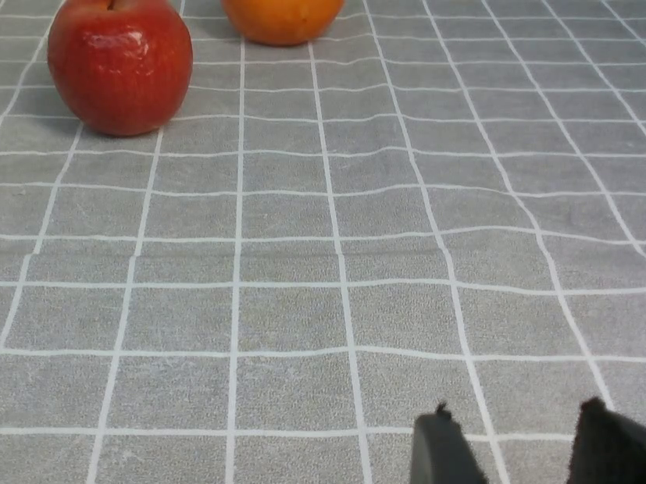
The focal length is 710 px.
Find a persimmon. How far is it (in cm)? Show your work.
Pixel: (295, 28)
Opposite edges: (231, 23), (330, 23)
Apparent size = 330 - 231 = 99 px
Real size: about 7.0 cm
Distance = focal length * real size / apparent size = 710 * 7.0 / 99 = 50.2 cm
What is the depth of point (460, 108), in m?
0.445
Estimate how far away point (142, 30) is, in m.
0.379
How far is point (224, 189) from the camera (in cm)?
38.1
